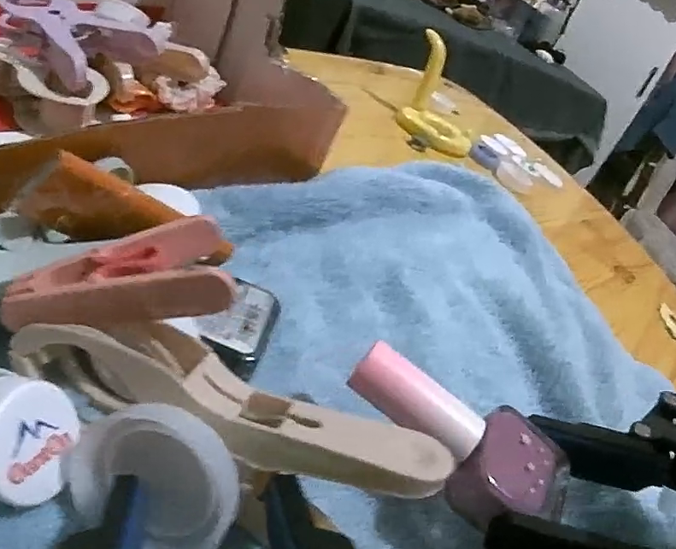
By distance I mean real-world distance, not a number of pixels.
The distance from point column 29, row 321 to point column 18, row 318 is 0.003 meters.
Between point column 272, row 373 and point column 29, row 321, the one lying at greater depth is point column 272, row 373.
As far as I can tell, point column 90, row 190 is 0.128 meters from the camera.
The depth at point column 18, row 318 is 0.112 meters.
